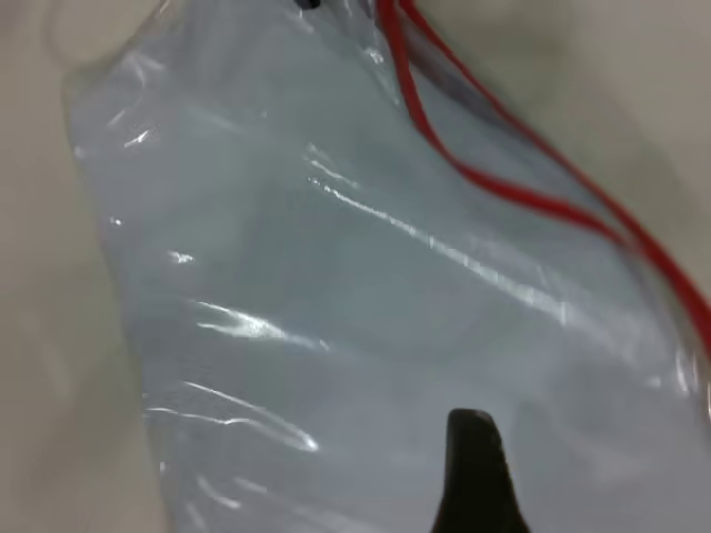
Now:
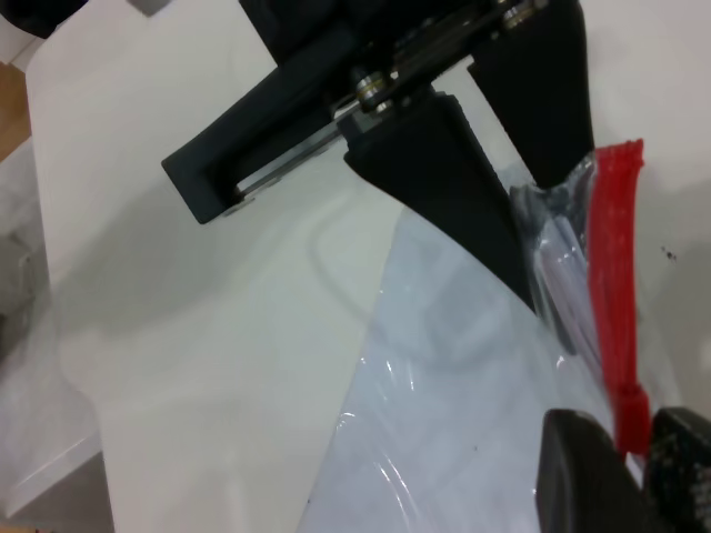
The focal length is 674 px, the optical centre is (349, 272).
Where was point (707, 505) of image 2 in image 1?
on the gripper
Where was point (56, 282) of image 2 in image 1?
out of view
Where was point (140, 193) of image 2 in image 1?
out of view
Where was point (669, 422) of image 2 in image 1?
on the gripper
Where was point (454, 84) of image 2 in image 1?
out of view
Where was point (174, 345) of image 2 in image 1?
out of view
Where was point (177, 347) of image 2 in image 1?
out of view
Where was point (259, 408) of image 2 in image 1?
[66, 273]
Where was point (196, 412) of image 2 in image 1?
out of view
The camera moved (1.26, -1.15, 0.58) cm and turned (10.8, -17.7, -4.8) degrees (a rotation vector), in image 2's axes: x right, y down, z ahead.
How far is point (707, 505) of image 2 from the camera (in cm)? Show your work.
Match in image 1: it moves with the camera, so can't triangulate
Depth by eye ≈ 10.2 cm
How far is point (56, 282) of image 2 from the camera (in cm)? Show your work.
Match in image 1: out of view, so can't triangulate
Depth by eye ≈ 49.4 cm
